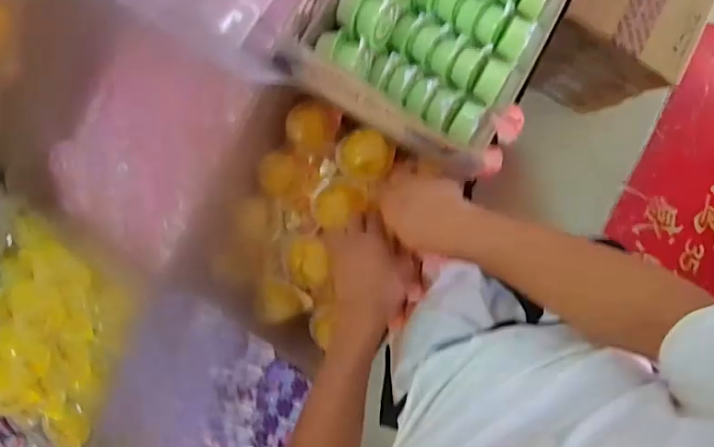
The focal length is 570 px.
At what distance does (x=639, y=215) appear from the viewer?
139.0cm

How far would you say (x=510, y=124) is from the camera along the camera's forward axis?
633 mm

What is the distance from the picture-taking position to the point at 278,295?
28.20 inches

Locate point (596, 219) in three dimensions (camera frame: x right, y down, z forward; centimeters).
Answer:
(61.0, 0.6, 137.5)

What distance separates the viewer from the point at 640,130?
1.352m

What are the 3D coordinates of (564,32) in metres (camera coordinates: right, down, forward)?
(0.382, -0.343, 0.954)

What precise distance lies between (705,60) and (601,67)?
707mm

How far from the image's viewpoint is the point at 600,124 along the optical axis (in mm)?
1329

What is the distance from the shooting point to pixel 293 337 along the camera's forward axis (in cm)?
82.9

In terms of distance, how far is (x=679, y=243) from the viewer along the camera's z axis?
4.675 ft

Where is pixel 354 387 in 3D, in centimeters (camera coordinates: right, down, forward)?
(-0.4, 16.1, 54.2)

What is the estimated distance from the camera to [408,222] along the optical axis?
572 mm

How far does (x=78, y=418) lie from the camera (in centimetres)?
66.4

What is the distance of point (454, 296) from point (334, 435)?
0.198m
